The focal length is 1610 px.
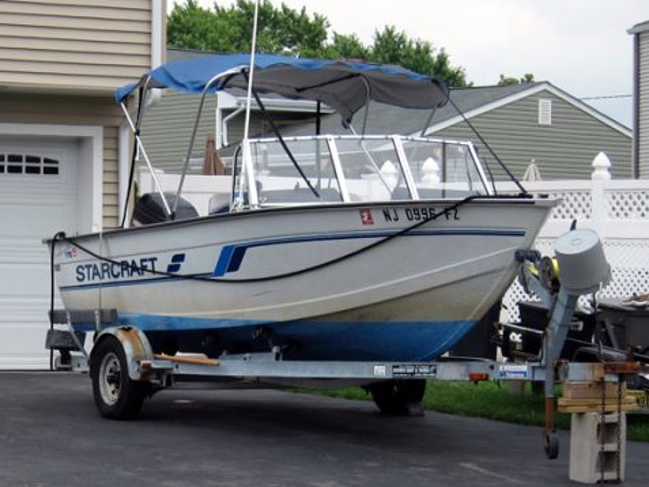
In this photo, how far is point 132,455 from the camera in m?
11.9

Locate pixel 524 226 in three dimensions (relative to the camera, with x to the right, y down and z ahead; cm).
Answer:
(143, -12, 1174)

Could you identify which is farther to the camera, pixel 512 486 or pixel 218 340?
pixel 218 340

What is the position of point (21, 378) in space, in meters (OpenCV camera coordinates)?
(-3.34, 1.49, 17.55)

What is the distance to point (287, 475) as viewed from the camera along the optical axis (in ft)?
37.0

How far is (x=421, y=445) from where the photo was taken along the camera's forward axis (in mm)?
12977

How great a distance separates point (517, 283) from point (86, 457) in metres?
7.75

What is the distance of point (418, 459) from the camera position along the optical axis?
1223cm

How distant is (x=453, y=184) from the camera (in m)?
13.5

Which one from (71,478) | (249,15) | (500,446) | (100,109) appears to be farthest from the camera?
(249,15)

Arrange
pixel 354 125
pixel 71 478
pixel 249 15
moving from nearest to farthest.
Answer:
pixel 71 478
pixel 354 125
pixel 249 15

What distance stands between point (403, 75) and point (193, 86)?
1.82 meters

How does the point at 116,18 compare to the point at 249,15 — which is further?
the point at 249,15

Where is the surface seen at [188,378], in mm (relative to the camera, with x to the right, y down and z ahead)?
(-1143, 1139, 13505)

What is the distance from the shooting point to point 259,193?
13.0 meters

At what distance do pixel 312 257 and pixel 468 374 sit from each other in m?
1.47

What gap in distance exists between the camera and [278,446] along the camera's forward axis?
498 inches

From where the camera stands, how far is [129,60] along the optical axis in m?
18.0

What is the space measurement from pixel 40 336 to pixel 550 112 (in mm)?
25065

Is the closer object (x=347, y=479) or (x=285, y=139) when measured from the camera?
(x=347, y=479)

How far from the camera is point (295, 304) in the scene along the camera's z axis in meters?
12.5

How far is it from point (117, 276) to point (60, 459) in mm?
2986

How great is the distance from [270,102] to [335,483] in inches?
185
